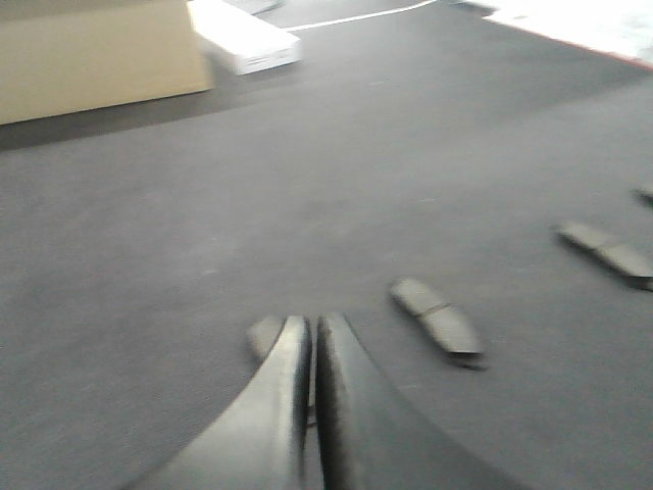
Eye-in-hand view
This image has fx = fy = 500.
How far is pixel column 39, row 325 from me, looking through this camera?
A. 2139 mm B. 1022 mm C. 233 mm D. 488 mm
D
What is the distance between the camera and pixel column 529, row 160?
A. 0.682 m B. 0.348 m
A
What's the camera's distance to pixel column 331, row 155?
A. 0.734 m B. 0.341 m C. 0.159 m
A
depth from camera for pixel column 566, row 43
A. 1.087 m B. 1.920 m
A
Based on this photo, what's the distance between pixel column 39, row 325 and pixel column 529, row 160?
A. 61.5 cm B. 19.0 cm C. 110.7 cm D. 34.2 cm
A
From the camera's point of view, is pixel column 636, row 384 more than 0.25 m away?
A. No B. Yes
B
